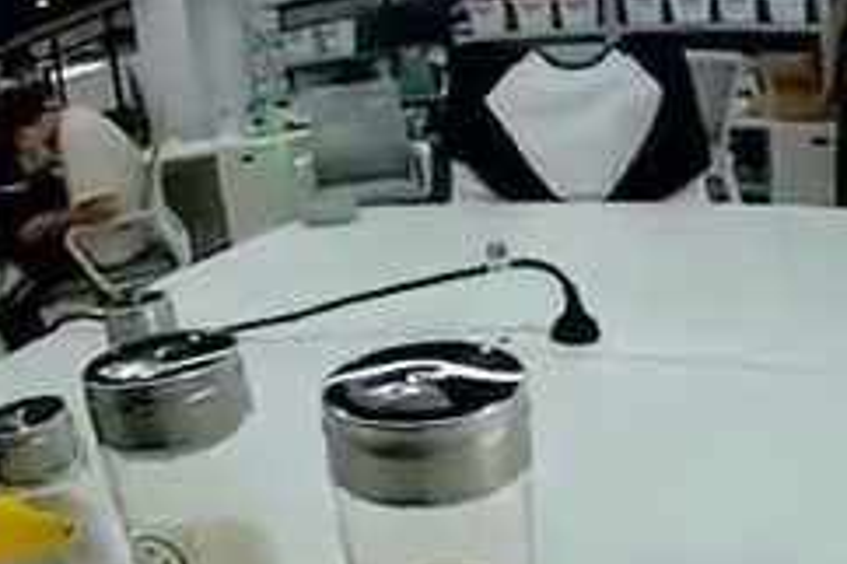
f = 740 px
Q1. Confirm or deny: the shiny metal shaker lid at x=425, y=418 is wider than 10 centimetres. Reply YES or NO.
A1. NO

